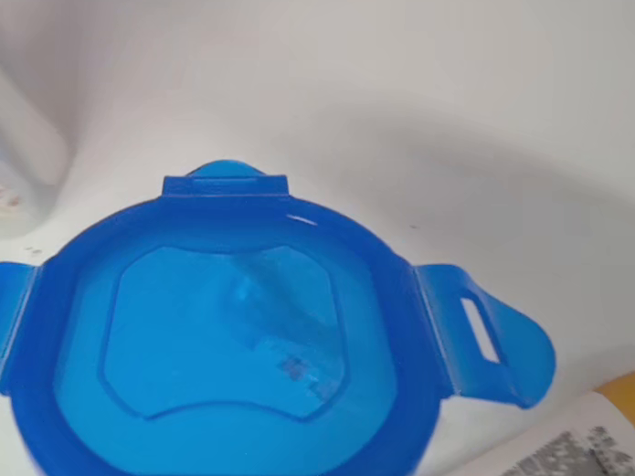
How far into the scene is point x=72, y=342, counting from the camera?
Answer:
0.110 m.
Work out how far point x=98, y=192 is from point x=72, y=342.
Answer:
0.178 m.
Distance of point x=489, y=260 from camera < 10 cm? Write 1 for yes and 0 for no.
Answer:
0
